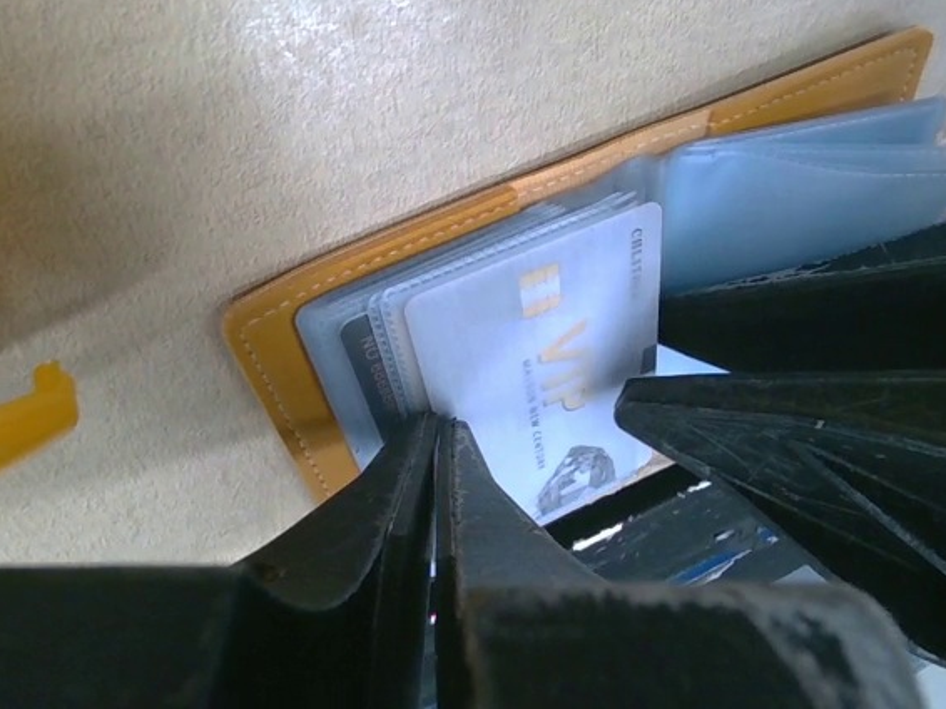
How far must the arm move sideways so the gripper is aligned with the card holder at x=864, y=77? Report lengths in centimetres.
right 9.3 cm

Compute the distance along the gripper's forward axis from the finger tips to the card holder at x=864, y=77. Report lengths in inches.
2.4 in

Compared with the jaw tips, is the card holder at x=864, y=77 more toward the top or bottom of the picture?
top

